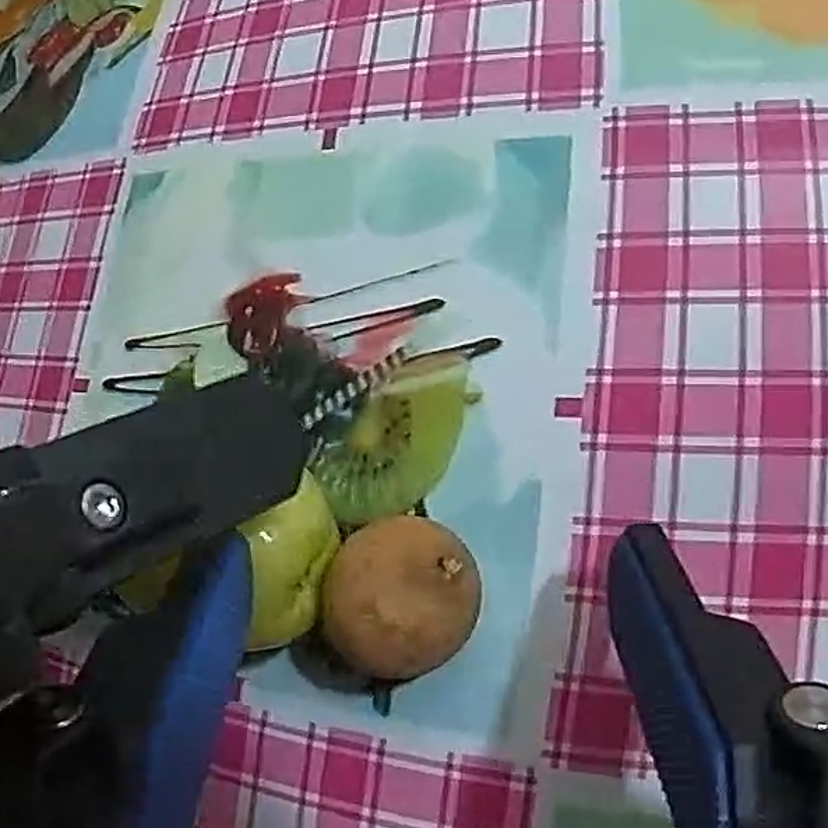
the small brown fruit span across	1.0 in
distance from camera to the small brown fruit	5.0 in
